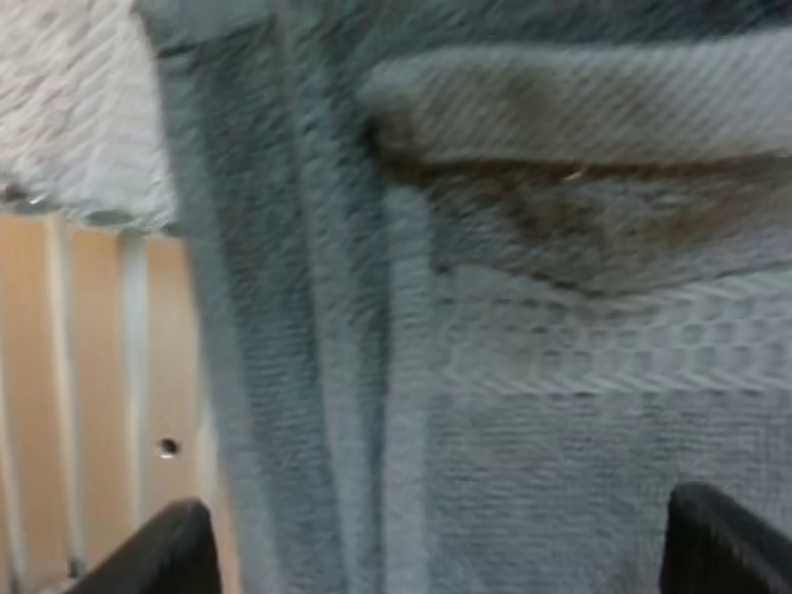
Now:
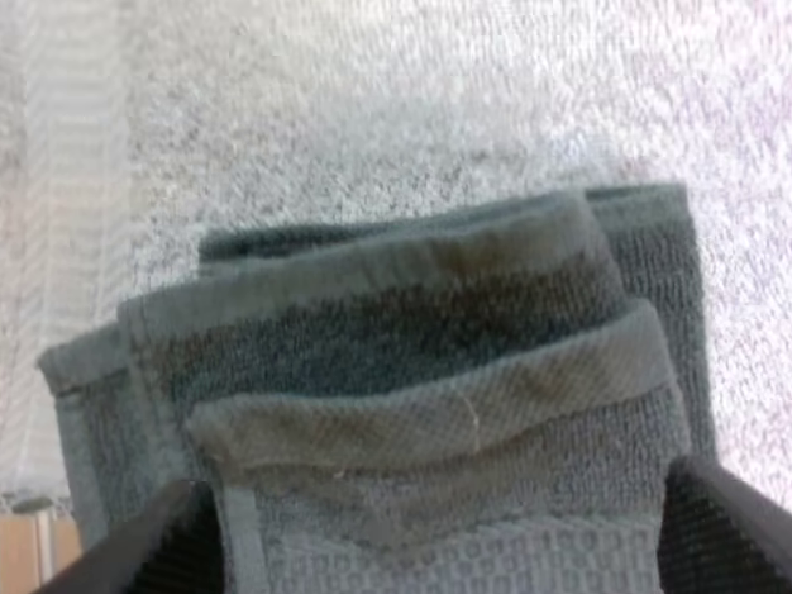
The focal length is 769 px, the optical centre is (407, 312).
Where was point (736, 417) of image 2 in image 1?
out of view
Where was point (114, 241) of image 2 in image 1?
out of view
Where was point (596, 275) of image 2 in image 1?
out of view
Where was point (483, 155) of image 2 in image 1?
out of view
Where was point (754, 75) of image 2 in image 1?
out of view
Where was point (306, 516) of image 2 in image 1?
[493, 245]
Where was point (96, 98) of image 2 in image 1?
out of view
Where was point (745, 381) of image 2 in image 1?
out of view
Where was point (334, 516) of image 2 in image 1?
[532, 248]
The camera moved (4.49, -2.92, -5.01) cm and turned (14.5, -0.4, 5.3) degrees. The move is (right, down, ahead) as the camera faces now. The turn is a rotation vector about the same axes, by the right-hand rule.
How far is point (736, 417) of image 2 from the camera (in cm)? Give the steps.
Same point in image 1: out of view, so can't triangulate
Depth by eye ~ 21.9 cm
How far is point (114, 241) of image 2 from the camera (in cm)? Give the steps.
Same point in image 1: out of view, so can't triangulate
Depth by eye ~ 23.2 cm
